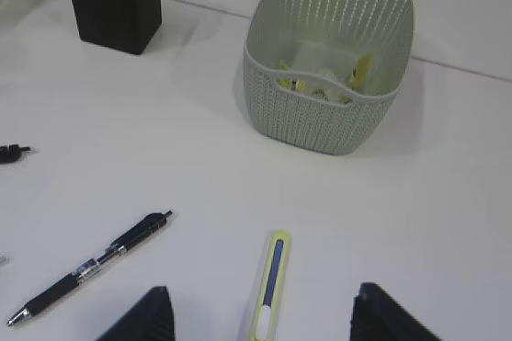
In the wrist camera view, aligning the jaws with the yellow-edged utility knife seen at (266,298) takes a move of 7 mm right and 143 mm down.
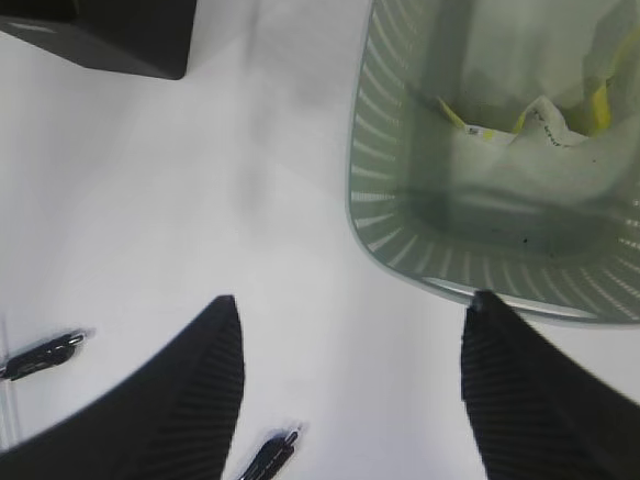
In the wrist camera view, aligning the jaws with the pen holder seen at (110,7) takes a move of 111 mm left and 48 mm up.
